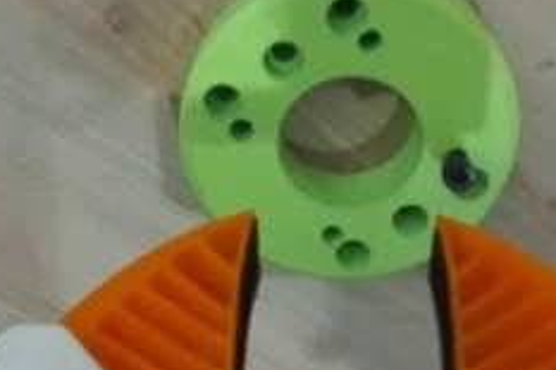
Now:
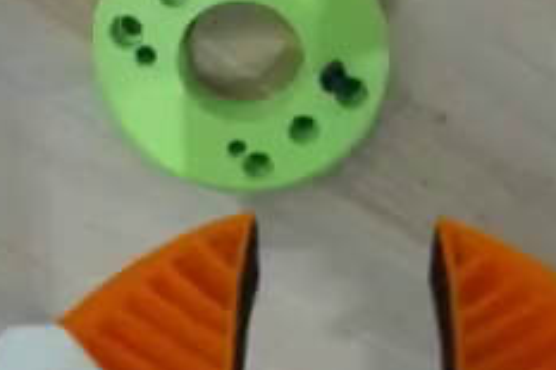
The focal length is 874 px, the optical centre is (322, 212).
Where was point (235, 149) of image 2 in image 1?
[329, 235]
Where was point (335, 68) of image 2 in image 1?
[455, 153]
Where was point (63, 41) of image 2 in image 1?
[137, 94]
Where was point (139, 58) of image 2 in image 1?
[234, 130]
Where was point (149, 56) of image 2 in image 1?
[245, 129]
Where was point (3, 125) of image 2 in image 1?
[59, 181]
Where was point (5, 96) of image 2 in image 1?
[65, 150]
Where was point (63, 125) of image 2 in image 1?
[128, 185]
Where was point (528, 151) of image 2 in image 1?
out of view
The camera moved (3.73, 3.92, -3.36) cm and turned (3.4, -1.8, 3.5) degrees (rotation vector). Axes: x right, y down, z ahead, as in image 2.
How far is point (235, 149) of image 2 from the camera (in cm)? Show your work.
In image 1: (329, 235)
Lens distortion: small
With the camera's turn undone = (329, 235) rotated by (-3.4, 1.8, -3.5) degrees = (360, 286)
Disparity in y = 286 - 149 = 137 px
Pixels from centre = 286 - 212 = 74 px
Depth = (focal length × move down - pixels from centre × move ahead) / disparity = (874 × 3.92 - 74 × (-3.36)) / 137 = (3426.08 - (-248.64)) / 137 = 3674.72 / 137 = 26.8 cm
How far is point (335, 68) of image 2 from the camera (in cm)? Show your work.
In image 1: (455, 153)
Lens distortion: small
With the camera's turn undone = (455, 153) rotated by (-3.4, 1.8, -3.5) degrees = (481, 196)
Disparity in x = 481 - 335 = 146 px
Pixels from centre = 481 - 322 = 159 px
Depth = (focal length × move right - pixels from centre × move ahead) / disparity = (874 × 3.73 - 159 × (-3.36)) / 146 = (3260.02 - (-534.24)) / 146 = 3794.26 / 146 = 26.0 cm
